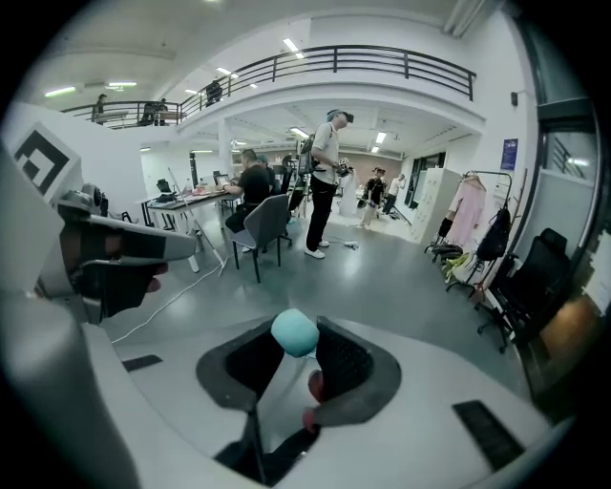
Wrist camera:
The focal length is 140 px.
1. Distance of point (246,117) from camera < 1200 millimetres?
Nope.
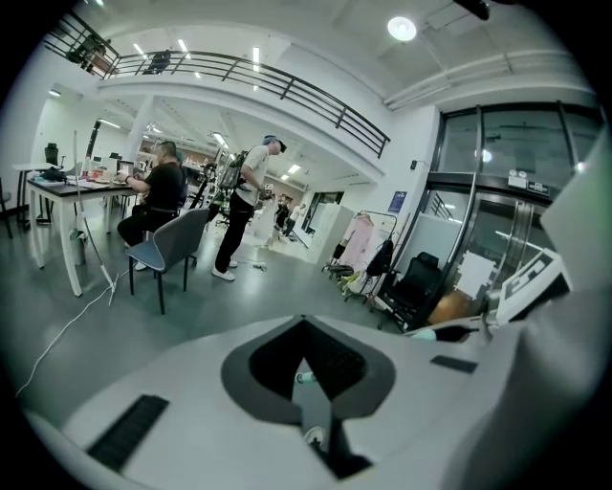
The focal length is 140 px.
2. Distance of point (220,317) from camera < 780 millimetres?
Nope.
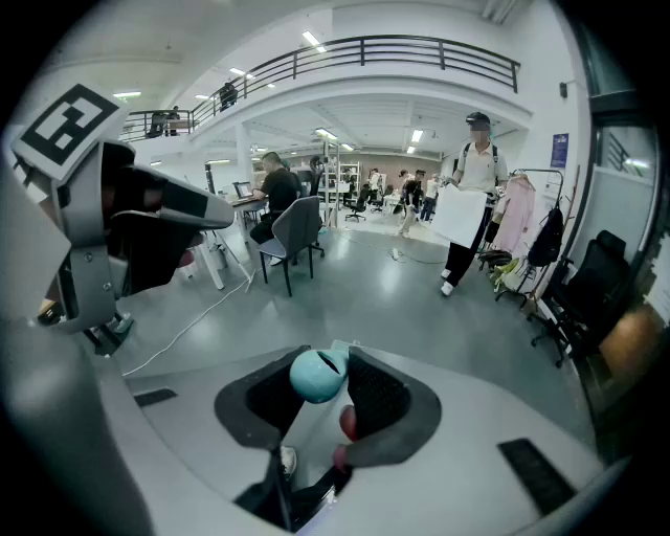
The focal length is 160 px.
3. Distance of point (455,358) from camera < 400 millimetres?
Nope.
